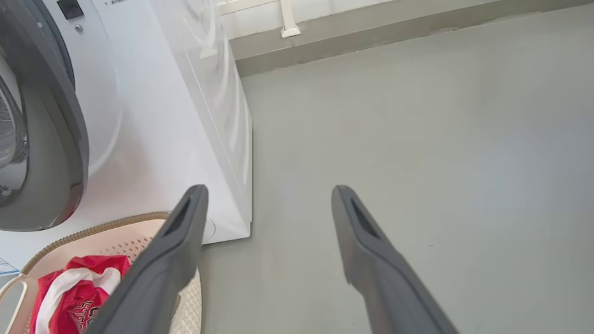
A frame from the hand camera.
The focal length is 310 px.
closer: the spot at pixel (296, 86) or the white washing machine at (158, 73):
the white washing machine at (158, 73)
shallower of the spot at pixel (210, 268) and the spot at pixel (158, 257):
the spot at pixel (158, 257)
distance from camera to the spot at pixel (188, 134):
44.0 cm
